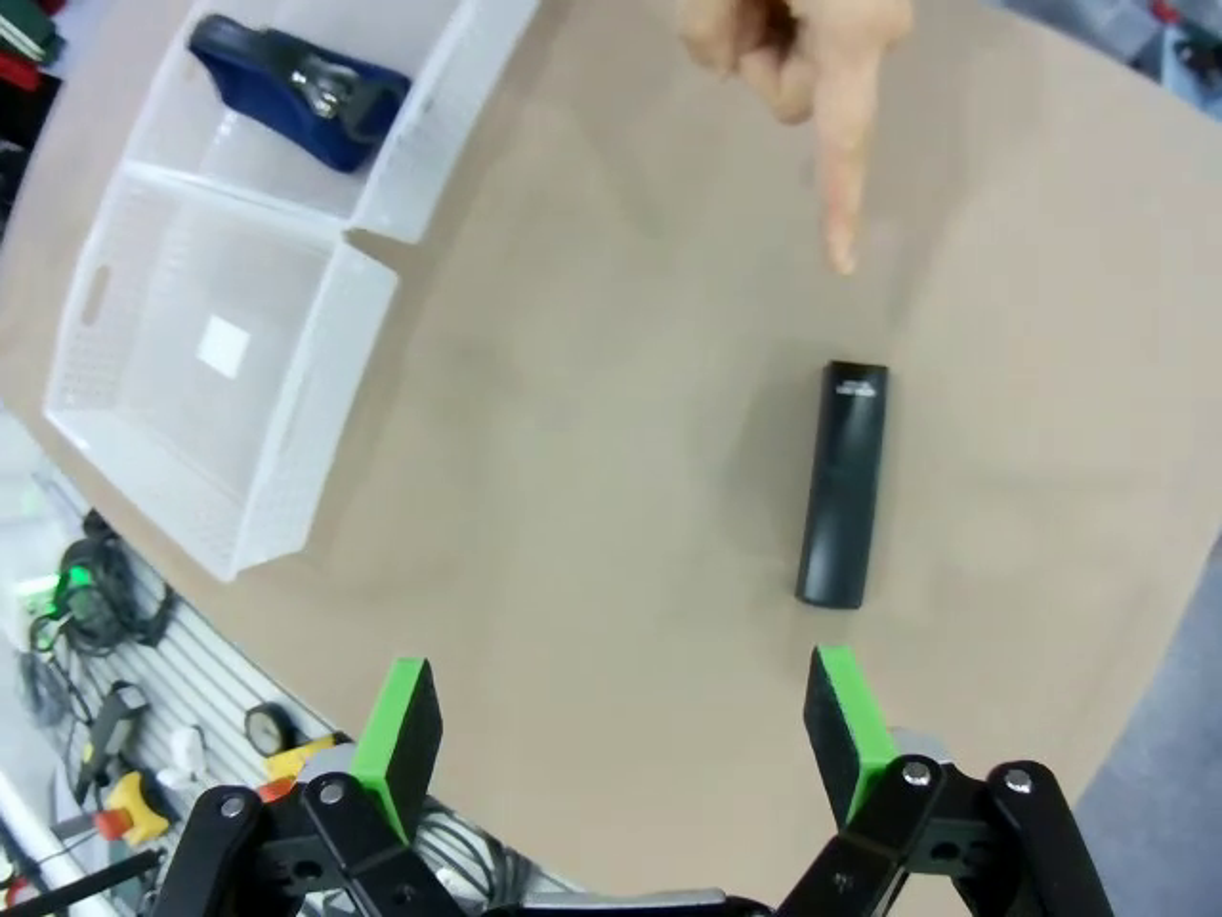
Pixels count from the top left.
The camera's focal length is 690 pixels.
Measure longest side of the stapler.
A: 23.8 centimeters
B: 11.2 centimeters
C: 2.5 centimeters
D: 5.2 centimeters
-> B: 11.2 centimeters
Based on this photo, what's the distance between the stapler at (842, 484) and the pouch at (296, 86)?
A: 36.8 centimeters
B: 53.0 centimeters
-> A: 36.8 centimeters
